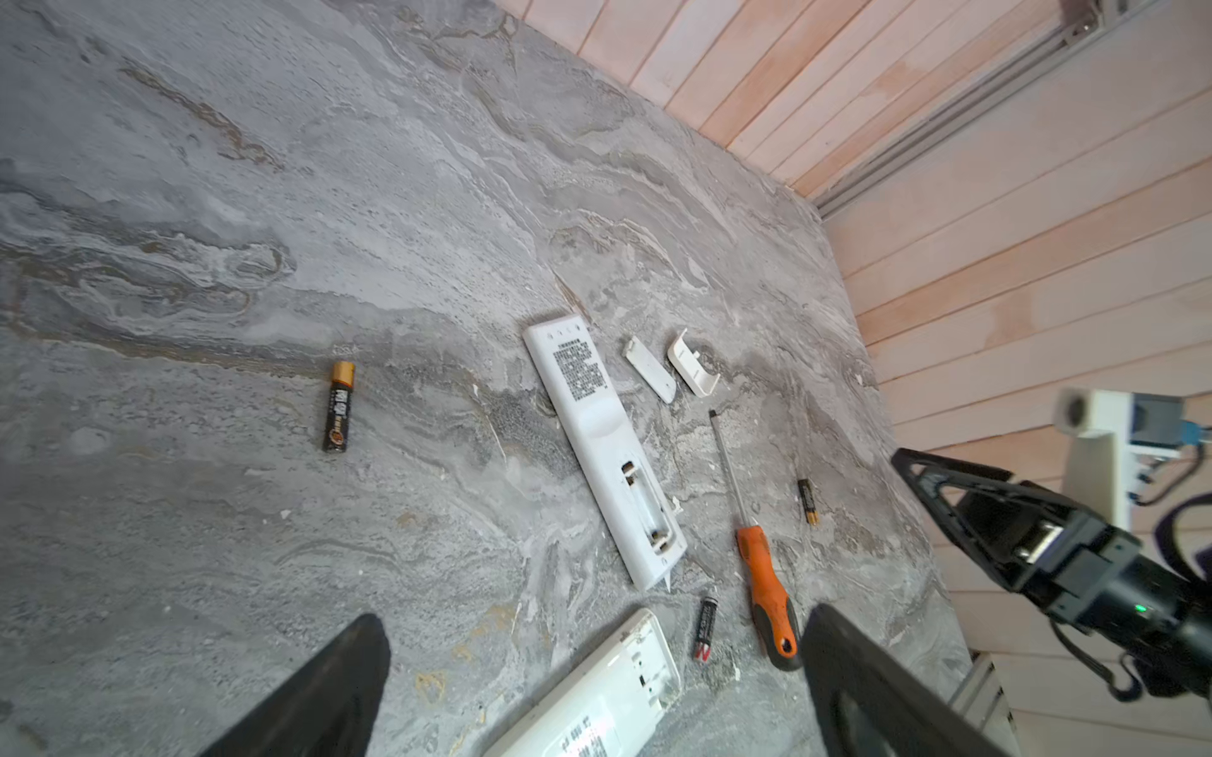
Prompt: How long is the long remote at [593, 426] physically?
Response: 181 millimeters.

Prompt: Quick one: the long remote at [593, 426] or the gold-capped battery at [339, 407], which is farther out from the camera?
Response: The long remote.

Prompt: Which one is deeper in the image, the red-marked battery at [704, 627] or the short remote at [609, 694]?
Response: The red-marked battery.

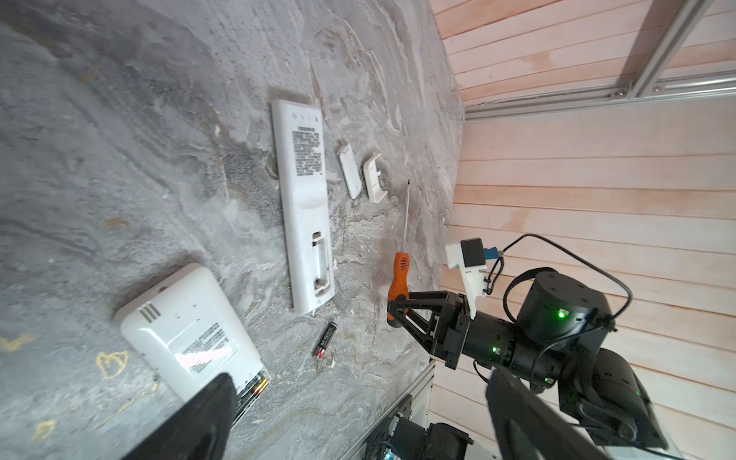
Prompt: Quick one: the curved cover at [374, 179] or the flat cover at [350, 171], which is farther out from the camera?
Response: The curved cover.

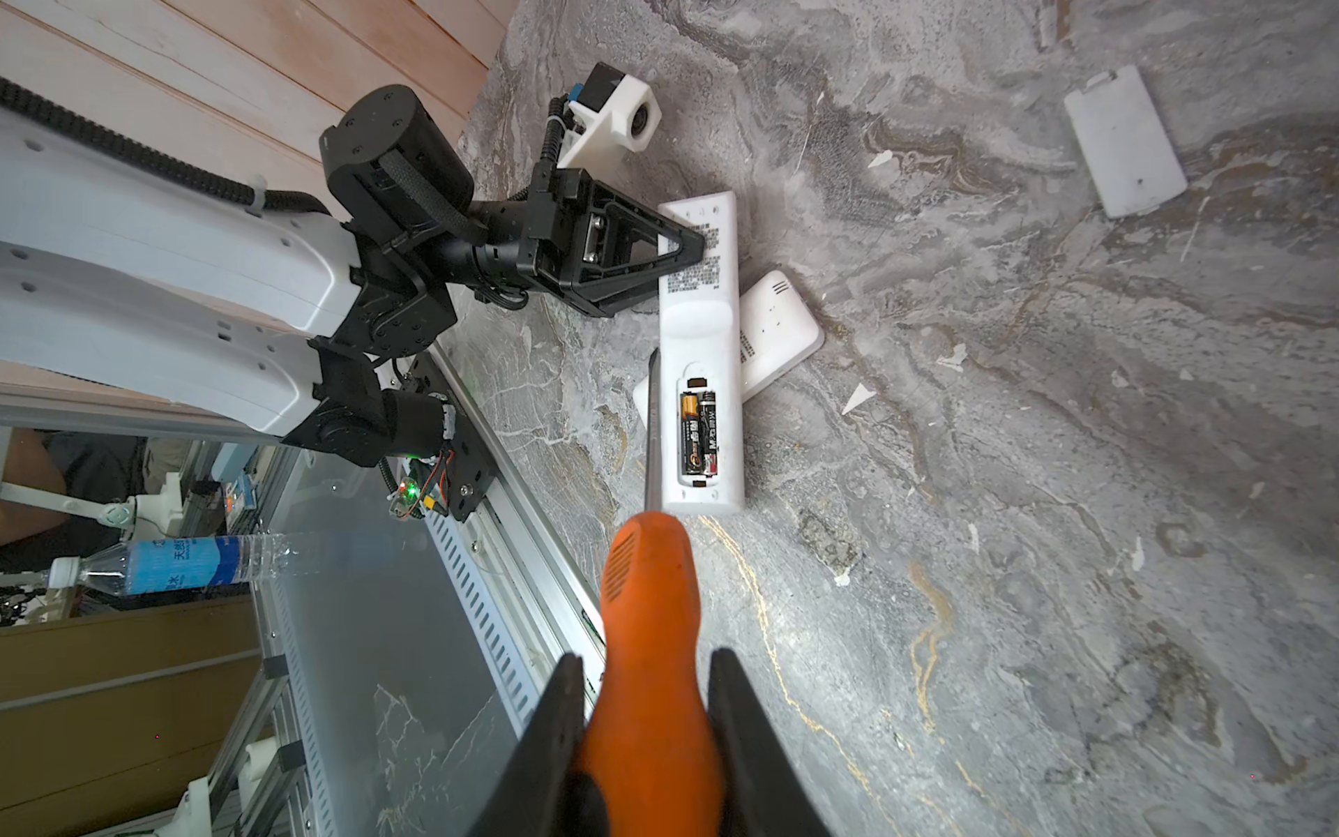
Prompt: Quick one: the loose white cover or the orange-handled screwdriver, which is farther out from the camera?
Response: The loose white cover.

